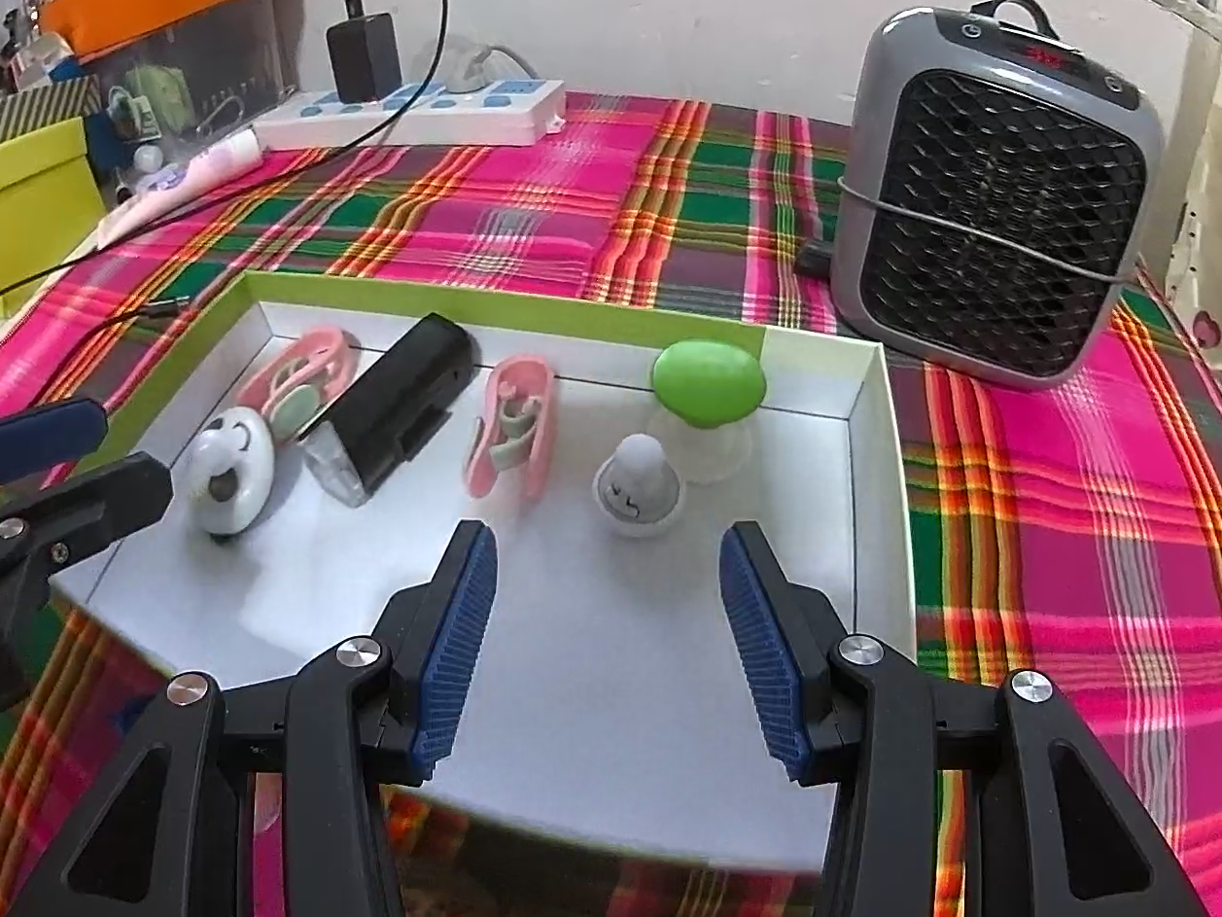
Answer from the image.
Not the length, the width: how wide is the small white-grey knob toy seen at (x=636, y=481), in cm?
2.2 centimeters
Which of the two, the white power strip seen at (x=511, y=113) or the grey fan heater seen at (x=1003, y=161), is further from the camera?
the white power strip
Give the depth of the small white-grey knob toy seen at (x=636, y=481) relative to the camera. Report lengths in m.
0.154 meters
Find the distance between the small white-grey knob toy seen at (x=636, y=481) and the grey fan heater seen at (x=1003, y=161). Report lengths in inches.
6.0 inches
